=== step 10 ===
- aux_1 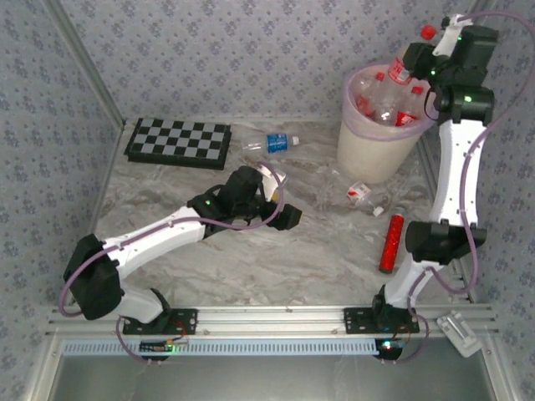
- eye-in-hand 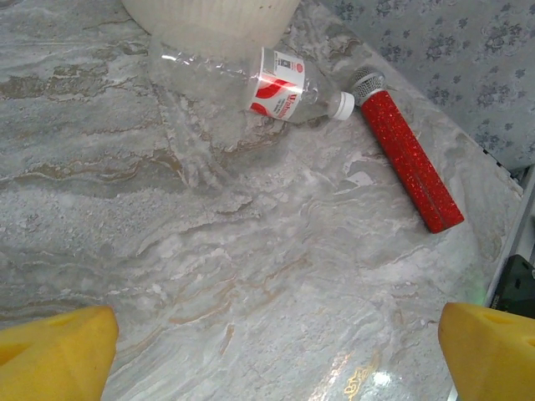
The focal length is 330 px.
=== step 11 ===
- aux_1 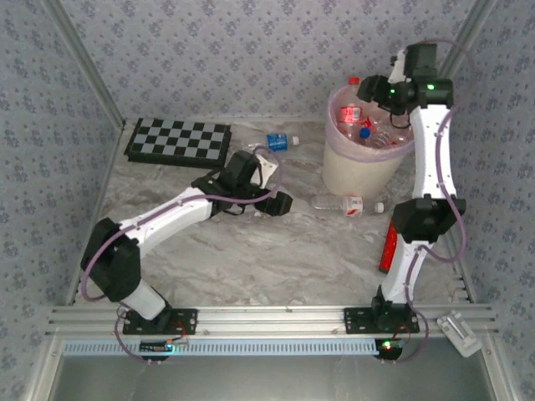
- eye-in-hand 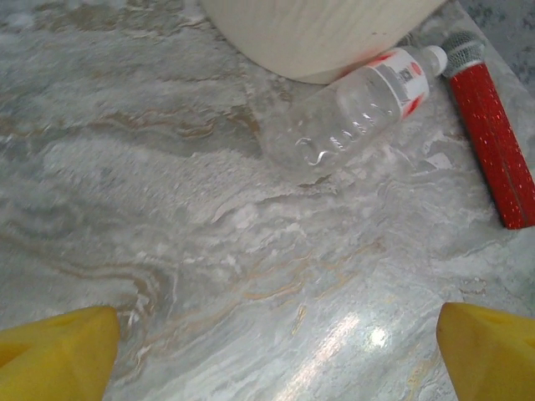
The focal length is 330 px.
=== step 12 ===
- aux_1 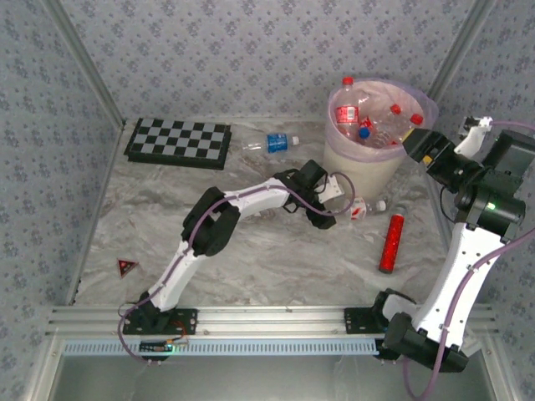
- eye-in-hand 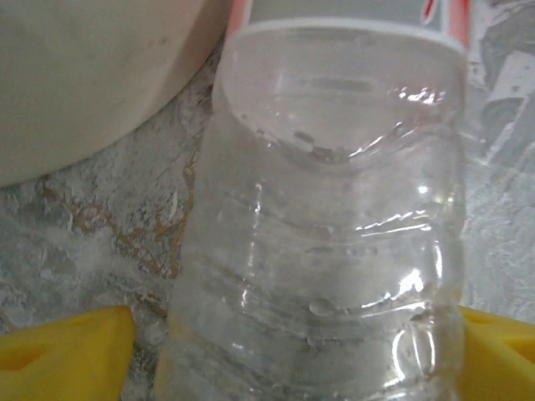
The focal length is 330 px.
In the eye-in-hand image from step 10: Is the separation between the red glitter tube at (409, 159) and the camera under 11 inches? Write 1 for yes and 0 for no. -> 0
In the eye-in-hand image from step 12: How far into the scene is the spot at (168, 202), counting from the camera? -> Around 5 inches
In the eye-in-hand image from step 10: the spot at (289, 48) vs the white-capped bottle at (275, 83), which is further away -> The spot at (289, 48)
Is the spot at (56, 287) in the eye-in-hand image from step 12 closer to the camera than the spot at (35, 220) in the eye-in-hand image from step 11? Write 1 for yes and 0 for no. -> 1
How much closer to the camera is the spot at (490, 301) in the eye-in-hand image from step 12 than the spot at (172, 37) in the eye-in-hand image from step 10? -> 8 inches
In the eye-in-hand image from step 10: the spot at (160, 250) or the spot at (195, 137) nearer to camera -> The spot at (160, 250)
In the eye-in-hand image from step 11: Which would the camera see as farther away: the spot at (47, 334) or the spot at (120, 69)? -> The spot at (120, 69)
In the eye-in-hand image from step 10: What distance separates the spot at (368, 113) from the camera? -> Around 17 inches
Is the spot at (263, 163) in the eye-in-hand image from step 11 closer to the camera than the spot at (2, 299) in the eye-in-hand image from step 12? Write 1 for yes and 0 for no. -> 0
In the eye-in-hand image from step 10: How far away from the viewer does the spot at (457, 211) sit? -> Around 15 inches
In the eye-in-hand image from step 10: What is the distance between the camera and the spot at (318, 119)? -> Around 16 inches
